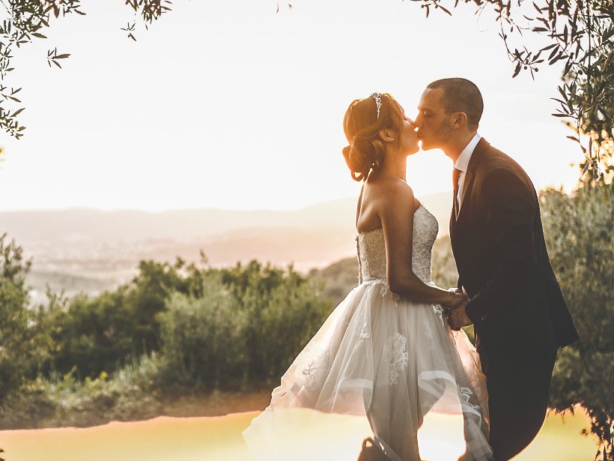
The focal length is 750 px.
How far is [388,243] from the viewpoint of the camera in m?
4.63

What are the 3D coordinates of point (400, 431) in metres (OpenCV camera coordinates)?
(0.54, 1.17, 4.44)

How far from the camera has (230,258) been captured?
70.2 feet

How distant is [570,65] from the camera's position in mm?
5092

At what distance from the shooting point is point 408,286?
4641mm

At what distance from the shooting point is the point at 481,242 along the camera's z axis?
452 cm

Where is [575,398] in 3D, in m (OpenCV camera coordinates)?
(4.65, 2.92, 13.47)

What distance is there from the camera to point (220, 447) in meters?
11.7

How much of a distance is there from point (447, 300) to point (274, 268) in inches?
639

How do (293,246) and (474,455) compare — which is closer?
(474,455)

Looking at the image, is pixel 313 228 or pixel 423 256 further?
pixel 313 228

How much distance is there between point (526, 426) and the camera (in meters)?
4.54

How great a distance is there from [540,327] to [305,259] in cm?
1709

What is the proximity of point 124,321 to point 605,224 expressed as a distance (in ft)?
40.6

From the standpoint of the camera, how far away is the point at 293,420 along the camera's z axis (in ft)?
15.1

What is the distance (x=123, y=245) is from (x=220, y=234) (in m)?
3.99

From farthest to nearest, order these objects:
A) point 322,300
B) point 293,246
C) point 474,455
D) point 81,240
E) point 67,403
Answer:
point 81,240, point 293,246, point 322,300, point 67,403, point 474,455

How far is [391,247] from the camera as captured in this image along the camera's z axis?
15.2 ft

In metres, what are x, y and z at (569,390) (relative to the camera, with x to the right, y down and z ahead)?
(4.70, 2.88, 13.92)

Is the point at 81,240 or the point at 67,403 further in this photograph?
the point at 81,240

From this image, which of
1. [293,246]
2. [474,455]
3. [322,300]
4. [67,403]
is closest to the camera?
[474,455]

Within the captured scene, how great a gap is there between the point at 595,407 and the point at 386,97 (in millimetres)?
9957

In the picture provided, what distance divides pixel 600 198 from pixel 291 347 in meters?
7.40
